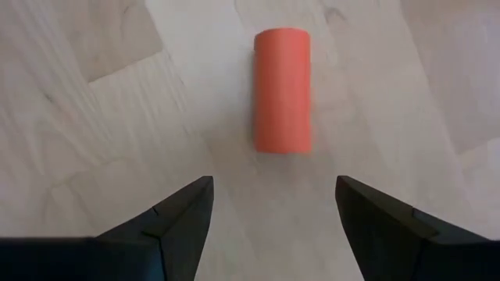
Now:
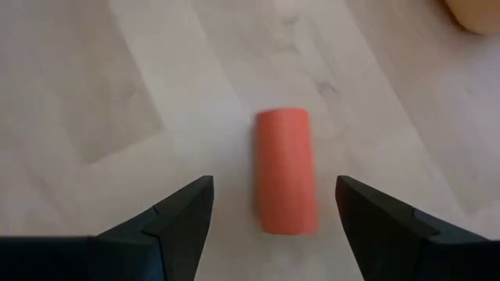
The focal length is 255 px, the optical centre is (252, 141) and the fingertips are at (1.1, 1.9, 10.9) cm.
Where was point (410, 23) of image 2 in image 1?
out of view
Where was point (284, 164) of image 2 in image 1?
[280, 87]
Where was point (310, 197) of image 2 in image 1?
[304, 121]
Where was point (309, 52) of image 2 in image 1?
out of view
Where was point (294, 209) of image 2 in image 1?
[287, 130]
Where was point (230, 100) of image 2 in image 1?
[230, 21]
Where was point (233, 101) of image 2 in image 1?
[233, 23]
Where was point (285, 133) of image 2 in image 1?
[283, 55]
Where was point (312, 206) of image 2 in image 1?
[305, 129]
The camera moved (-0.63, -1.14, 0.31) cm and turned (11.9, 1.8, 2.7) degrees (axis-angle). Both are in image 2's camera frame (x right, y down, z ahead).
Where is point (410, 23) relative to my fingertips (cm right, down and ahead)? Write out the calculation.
Match in image 1: out of view, so can't triangulate
Depth: about 17.2 cm
Right of the camera: about 10.8 cm
Down from the camera: about -8.1 cm
From the fingertips = (right, down, depth) - fingertips = (10.8, -8.1, 17.2) - (1.1, 1.9, 10.9) = (9.7, -10.0, 6.3) cm
Would the fingertips close on that exact spot? no
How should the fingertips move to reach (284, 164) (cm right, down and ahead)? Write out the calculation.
Match in image 1: (280, 87)
Lens distortion: small
Corrected for the turn = (280, 87) rotated by (-11.9, -1.8, -2.7) degrees = (270, 140)
Parallax in y = 140 - 164 = -24 px
Pixels from centre = 140 - 141 = -1 px
Depth = (focal length * move down - pixels from centre * move ahead) / parallax = (255 * (-1.14) - (-1) * 0.31) / (-24) = (-290.7 - (-0.31)) / (-24) = -290.39 / (-24) = 12.1 cm
Right of the camera = (x - centre x) * depth / focal length = (284 - 252) * 12.1 / 255 = 1.5 cm
Down from the camera = (y - centre y) * depth / focal length = (164 - 141) * 12.1 / 255 = 1.1 cm
From the fingertips = (right, down, depth) - fingertips = (1.5, 1.1, 12.1) - (1.1, 1.9, 10.9) = (0.4, -0.8, 1.2) cm
Would the fingertips close on that exact spot? maybe
